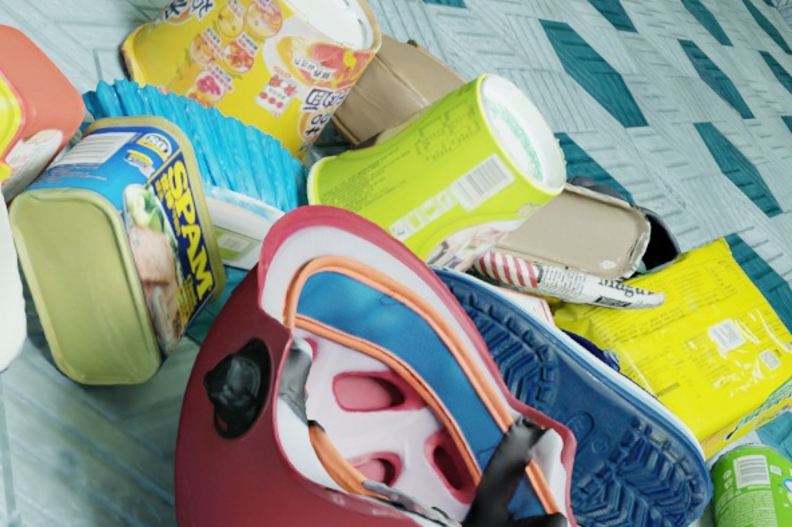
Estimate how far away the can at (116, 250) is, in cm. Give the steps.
Endpoints: (116, 117), (116, 385)
Physical size ≈ 12.4 cm
Apparent size = 385 - 117 = 268 px
Focal length ≈ 1230 px
Depth = focal length × physical size / apparent size = 1230 × 12.4 / 268 = 56.9 cm
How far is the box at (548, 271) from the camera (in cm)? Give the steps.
Endpoints: (472, 263), (664, 300)
Physical size ≈ 13.3 cm
Apparent size = √((664 - 472)² + (300 - 263)²) = 196 px
Depth = focal length × physical size / apparent size = 1230 × 13.3 / 196 = 83.5 cm
